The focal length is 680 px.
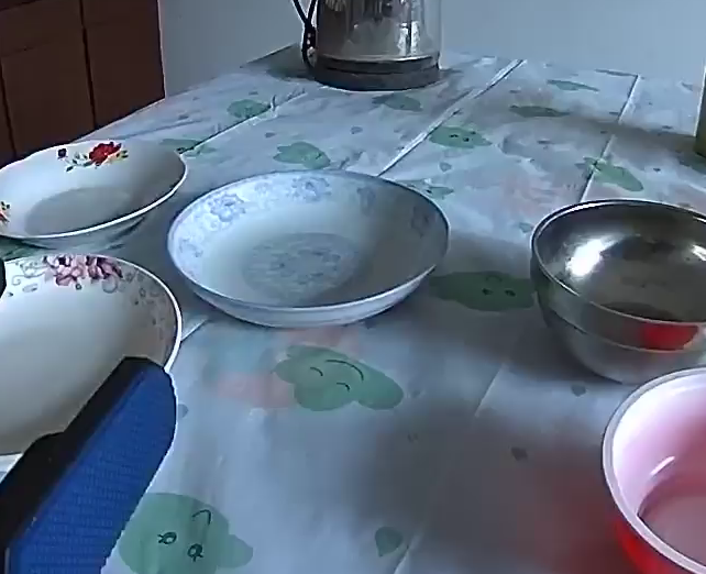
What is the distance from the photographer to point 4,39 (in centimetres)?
193.6

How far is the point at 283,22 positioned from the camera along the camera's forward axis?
2.309m

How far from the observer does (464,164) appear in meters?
0.579

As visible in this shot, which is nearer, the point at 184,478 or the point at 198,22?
the point at 184,478

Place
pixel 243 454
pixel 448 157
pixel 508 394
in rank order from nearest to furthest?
1. pixel 243 454
2. pixel 508 394
3. pixel 448 157

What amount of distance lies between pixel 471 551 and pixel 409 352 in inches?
5.23

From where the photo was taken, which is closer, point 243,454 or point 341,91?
point 243,454

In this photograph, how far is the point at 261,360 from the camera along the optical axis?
1.201ft

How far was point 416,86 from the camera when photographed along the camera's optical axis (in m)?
0.785

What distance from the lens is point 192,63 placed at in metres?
2.610

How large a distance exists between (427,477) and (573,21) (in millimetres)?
1872

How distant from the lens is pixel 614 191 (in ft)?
1.724

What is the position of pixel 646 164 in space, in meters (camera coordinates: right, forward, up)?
(0.269, 0.572, 0.108)

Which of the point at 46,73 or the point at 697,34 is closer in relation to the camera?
the point at 697,34

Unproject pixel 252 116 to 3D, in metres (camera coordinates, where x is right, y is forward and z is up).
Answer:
(-0.111, 0.705, 0.180)

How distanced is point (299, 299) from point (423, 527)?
0.573 feet

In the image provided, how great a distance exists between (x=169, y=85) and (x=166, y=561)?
2740 millimetres

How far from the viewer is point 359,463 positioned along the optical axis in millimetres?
301

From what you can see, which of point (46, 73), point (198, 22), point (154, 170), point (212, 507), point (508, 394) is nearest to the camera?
point (212, 507)

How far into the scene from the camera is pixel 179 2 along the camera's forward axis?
2492 millimetres

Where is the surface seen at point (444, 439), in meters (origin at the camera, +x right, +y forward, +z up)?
(0.041, 0.311, -0.072)

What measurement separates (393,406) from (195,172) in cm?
33.1

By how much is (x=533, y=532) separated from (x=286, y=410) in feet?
0.437
